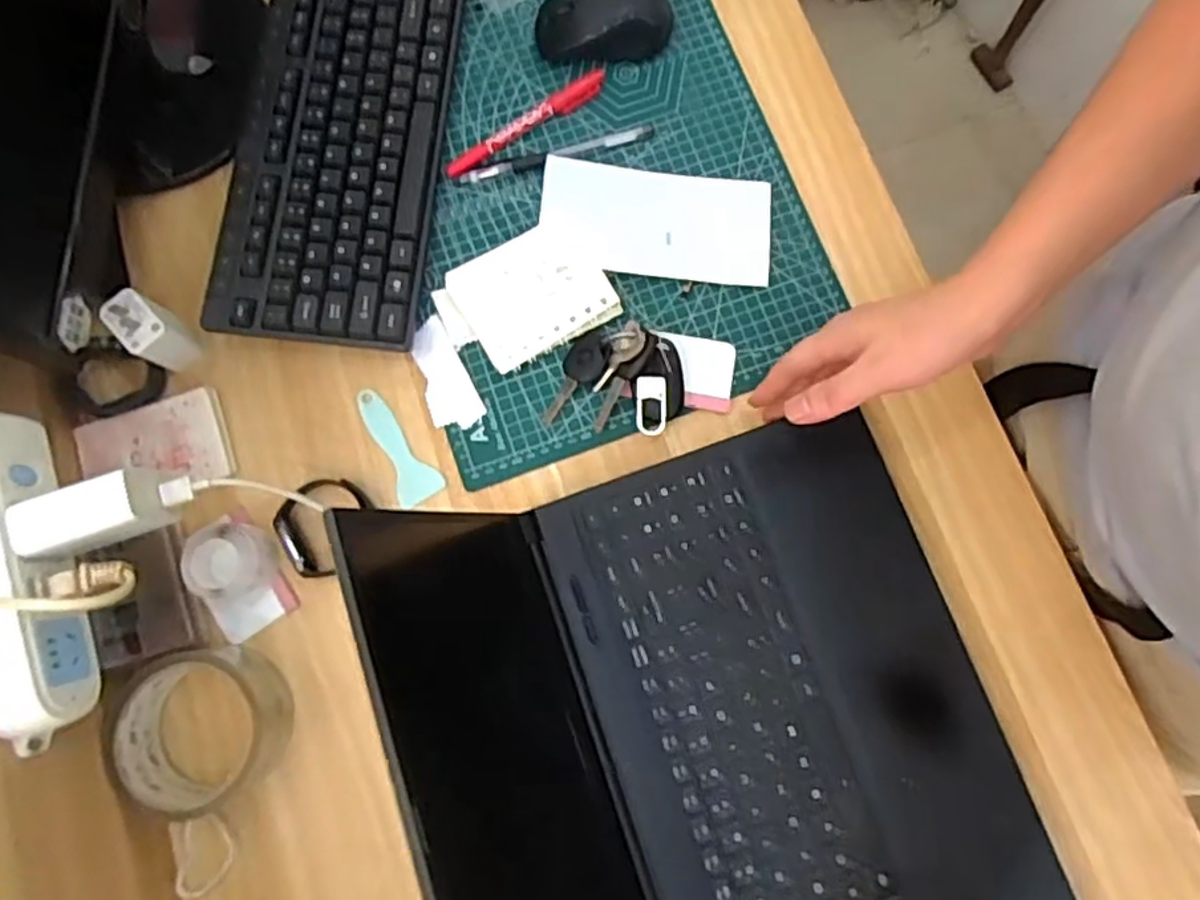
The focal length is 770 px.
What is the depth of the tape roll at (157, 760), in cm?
47.6
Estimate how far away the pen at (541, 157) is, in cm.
57.9
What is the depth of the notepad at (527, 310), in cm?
55.4
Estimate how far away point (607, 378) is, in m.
0.52
